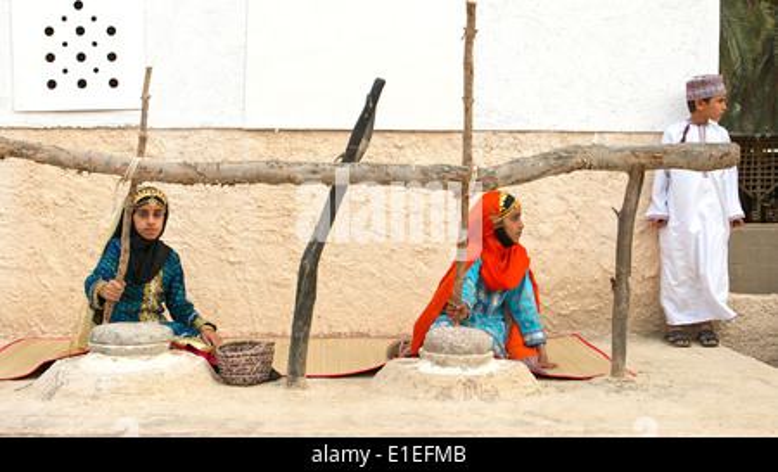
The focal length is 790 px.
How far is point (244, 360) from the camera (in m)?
3.857
